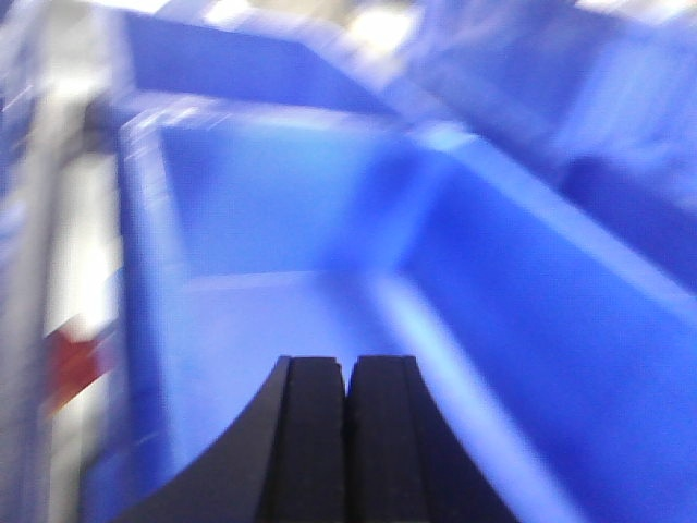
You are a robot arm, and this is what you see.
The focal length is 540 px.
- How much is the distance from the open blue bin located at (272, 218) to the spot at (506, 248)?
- Around 22.4 cm
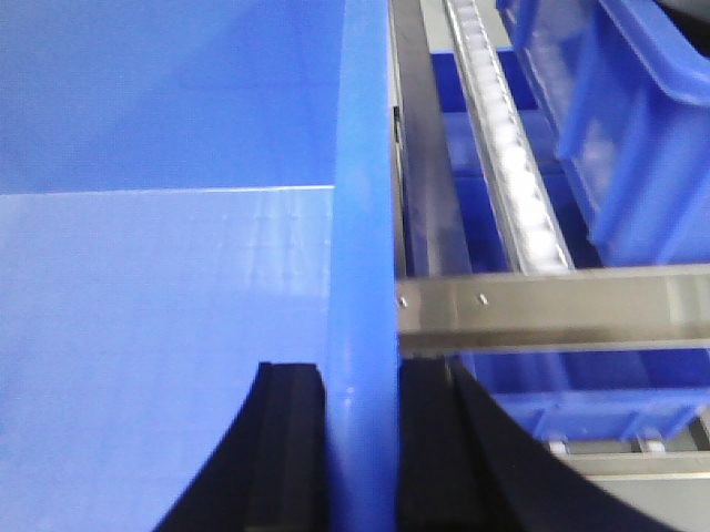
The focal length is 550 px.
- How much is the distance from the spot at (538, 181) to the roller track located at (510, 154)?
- Around 4.1 cm
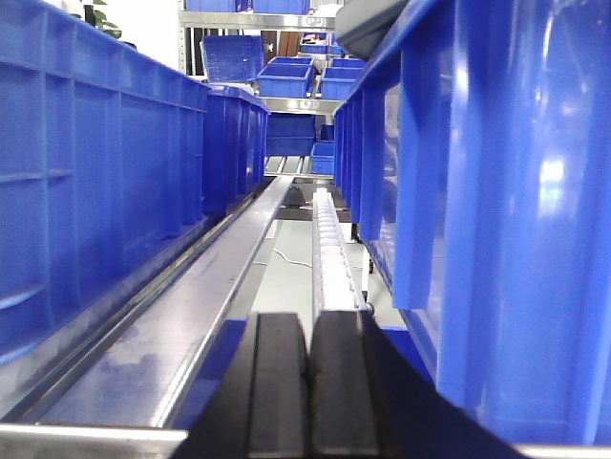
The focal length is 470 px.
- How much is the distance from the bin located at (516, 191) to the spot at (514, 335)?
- Around 4.9 cm
